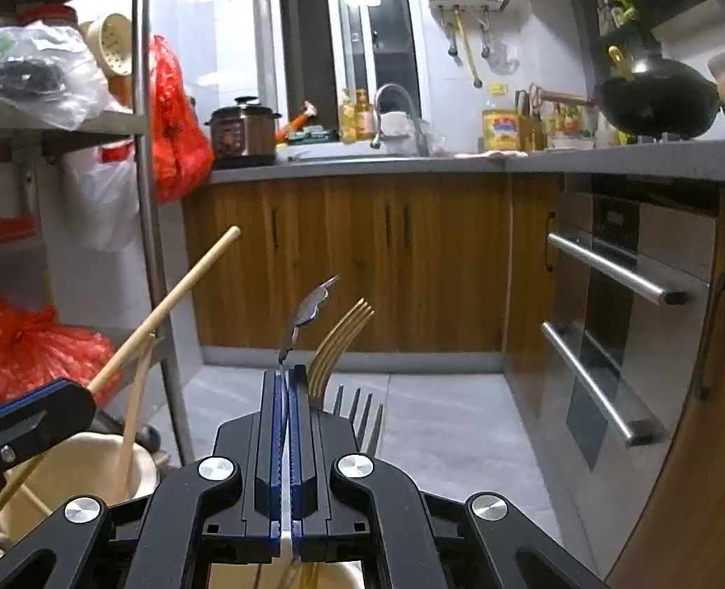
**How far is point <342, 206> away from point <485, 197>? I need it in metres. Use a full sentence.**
The vector from point <342, 206> to point <485, 197> has a length of 0.49 m.

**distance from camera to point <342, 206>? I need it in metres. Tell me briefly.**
Judging by eye, point <342, 206> is 1.45 m from the camera.

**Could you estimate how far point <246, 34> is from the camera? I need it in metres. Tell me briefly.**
The camera sees point <246, 34> at a depth of 1.68 m.

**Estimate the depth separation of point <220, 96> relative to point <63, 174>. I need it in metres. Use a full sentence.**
How much farther point <220, 96> is than point <63, 174> from the camera: 0.98 m.

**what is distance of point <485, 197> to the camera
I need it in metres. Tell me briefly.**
Point <485, 197> has a depth from the camera of 1.40 m.

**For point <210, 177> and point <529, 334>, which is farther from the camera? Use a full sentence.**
From the camera's viewpoint, the farther of point <210, 177> and point <529, 334> is point <210, 177>.

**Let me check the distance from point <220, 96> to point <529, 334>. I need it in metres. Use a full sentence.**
In the real scene, point <220, 96> and point <529, 334> are separated by 1.63 m, point to point.

